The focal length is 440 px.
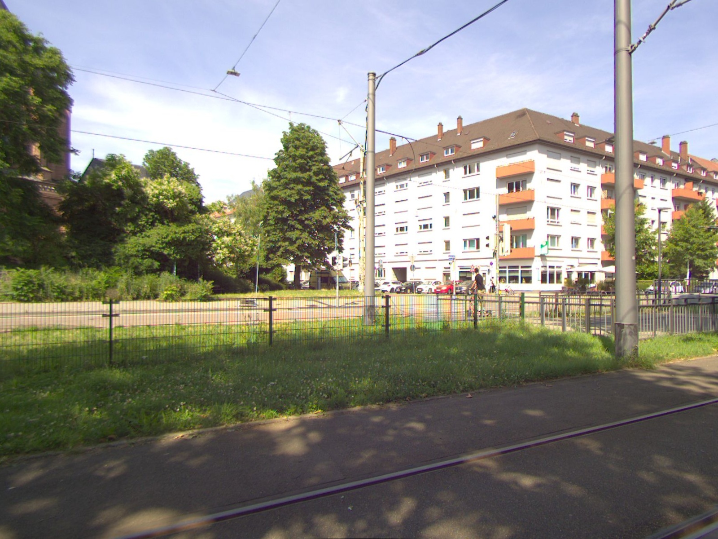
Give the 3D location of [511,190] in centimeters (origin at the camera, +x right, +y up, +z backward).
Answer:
(1630, 808, -4691)

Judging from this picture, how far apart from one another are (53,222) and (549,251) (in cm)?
4460

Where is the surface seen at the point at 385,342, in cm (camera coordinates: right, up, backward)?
(53, -141, -880)

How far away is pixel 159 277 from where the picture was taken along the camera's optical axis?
27943mm

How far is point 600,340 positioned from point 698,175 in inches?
2837

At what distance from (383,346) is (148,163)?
2584 inches

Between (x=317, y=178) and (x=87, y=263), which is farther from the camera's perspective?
(x=317, y=178)

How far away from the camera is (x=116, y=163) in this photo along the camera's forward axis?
30.2m

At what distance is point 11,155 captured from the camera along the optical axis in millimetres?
27408

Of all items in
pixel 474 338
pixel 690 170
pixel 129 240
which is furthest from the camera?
pixel 690 170

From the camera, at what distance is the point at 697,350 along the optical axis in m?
8.45

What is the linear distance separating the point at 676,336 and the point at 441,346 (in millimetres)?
5563

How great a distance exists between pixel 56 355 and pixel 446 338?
7057 millimetres

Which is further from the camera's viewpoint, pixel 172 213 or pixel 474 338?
pixel 172 213

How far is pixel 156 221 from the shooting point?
32442 mm

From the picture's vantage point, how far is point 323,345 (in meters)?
8.45

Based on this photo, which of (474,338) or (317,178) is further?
(317,178)

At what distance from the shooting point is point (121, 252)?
99.7 ft

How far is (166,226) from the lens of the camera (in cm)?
3032

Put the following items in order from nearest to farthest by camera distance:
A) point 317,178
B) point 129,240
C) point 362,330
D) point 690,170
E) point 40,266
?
1. point 362,330
2. point 40,266
3. point 129,240
4. point 317,178
5. point 690,170

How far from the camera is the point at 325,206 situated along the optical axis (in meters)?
42.2

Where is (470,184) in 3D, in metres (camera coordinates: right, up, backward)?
(13.12, 9.61, -51.77)

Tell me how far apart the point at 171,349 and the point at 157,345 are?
65 cm
